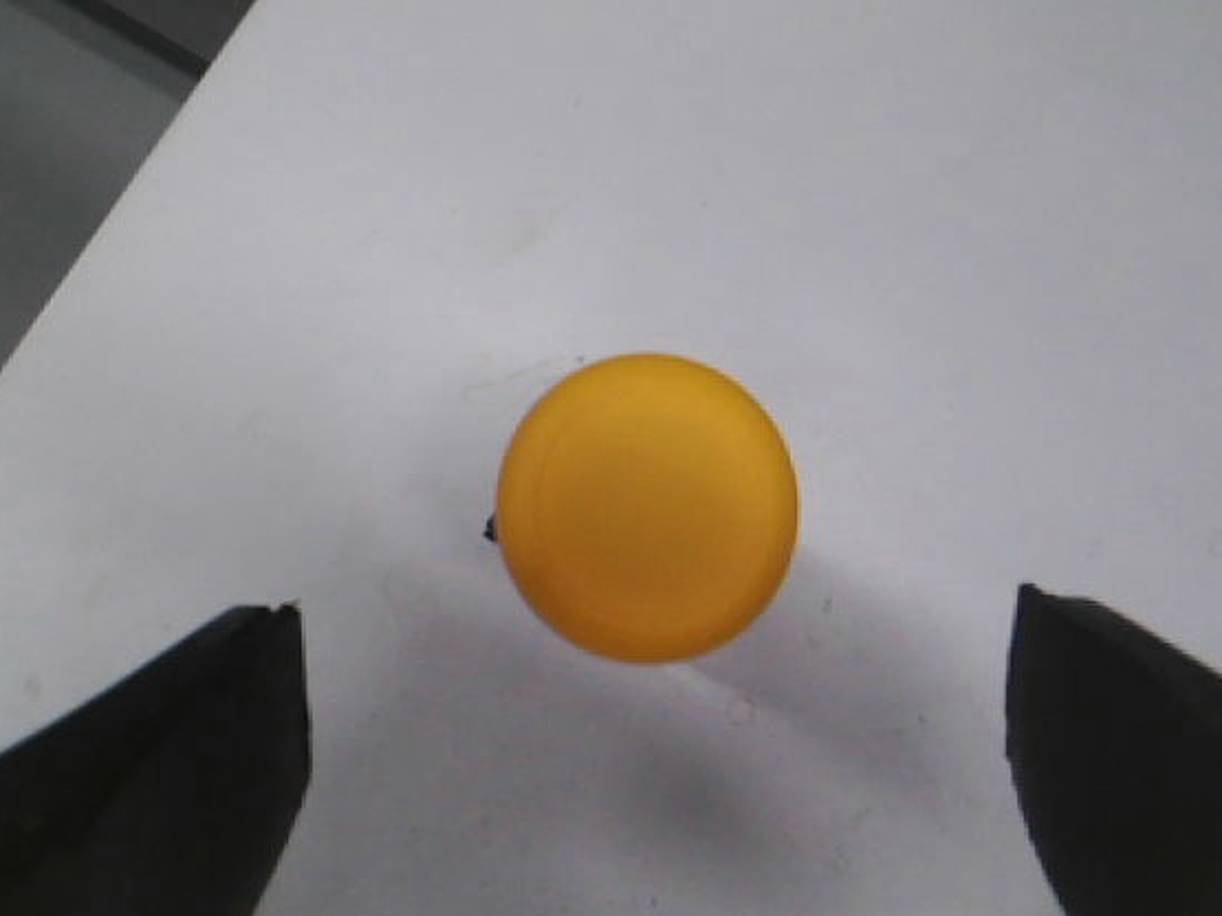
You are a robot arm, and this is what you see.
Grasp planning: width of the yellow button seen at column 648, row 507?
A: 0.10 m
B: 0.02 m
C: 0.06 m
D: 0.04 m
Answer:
D
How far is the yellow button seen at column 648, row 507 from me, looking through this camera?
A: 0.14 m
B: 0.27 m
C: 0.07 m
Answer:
A
